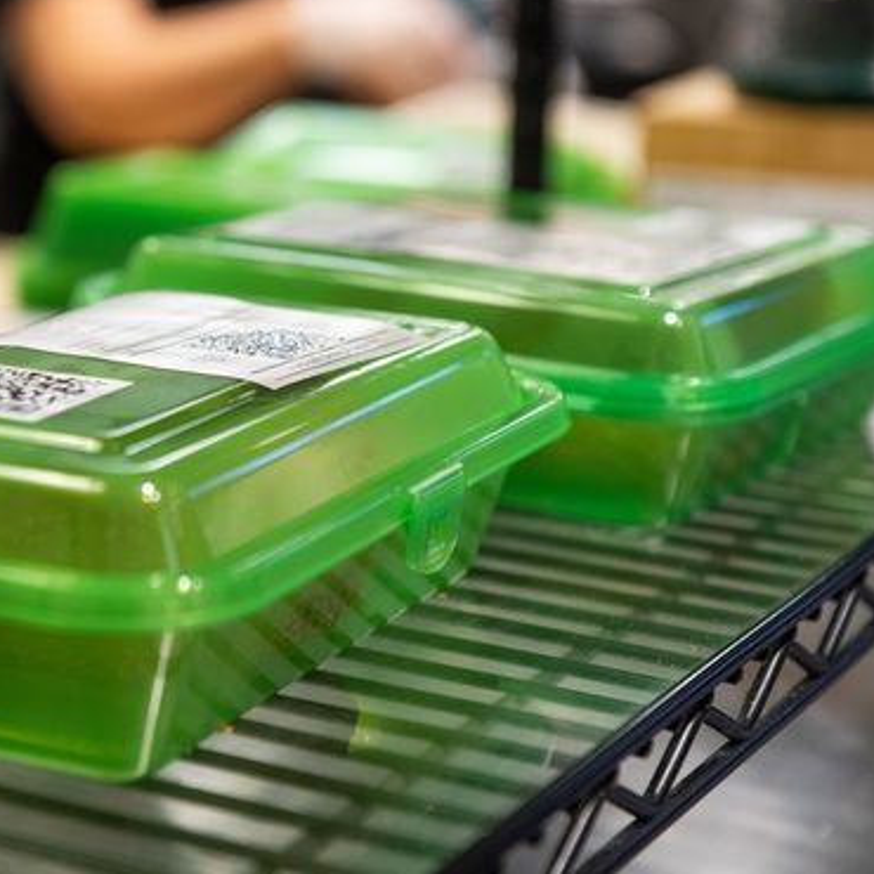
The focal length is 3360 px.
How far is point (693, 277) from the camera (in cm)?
102.3
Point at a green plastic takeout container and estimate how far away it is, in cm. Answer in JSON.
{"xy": [98, 520], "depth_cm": 81.7}
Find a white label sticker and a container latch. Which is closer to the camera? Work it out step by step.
White label sticker: pixel (544, 242), depth ≈ 106.7 cm
Container latch: pixel (435, 520), depth ≈ 89.8 cm
Compare the depths: 89.8 < 106.7
Closer to the camera: container latch
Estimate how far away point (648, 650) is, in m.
0.915
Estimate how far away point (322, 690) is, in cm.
89.2
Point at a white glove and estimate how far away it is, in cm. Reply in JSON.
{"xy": [376, 31], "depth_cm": 228.9}
